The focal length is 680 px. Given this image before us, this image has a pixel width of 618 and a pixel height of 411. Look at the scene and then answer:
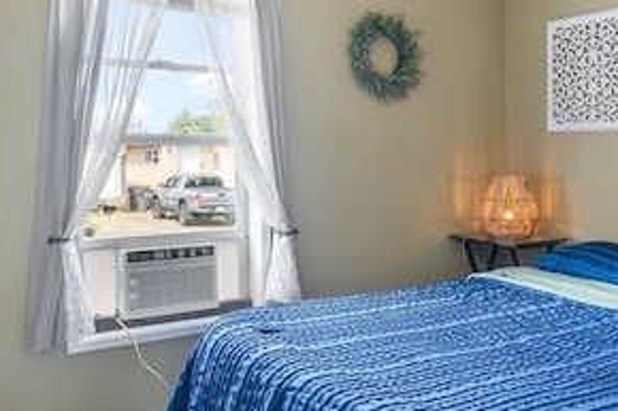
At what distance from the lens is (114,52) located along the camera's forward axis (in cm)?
304

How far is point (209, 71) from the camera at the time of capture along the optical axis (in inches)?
129

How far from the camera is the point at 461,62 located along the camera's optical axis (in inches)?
156

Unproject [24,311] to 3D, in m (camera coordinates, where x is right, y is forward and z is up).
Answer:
(-1.14, 2.94, -0.43)

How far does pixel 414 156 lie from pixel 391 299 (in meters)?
1.26

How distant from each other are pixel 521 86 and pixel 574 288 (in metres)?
1.59

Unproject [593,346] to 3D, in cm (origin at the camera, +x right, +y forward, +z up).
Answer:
(91, 208, -45)

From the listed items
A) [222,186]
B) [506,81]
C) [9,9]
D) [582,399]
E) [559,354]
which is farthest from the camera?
[506,81]

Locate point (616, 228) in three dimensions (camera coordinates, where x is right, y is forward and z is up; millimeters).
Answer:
(1639, 3458, -124)

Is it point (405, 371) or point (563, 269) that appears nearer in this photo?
point (405, 371)

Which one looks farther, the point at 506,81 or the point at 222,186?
the point at 506,81

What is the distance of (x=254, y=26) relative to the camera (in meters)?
3.28

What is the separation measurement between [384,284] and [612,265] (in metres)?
1.25

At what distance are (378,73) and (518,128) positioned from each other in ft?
3.34

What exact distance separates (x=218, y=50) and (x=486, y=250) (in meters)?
1.97

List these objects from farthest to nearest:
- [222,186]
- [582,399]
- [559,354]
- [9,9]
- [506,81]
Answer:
[506,81] → [222,186] → [9,9] → [559,354] → [582,399]

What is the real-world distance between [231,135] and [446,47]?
4.80 ft

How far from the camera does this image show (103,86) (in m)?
3.02

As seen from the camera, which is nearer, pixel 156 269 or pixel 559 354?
pixel 559 354

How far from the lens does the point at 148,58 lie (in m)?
3.13

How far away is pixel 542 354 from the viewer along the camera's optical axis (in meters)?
2.00

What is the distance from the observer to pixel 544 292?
286 cm

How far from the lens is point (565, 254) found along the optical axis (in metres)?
3.23
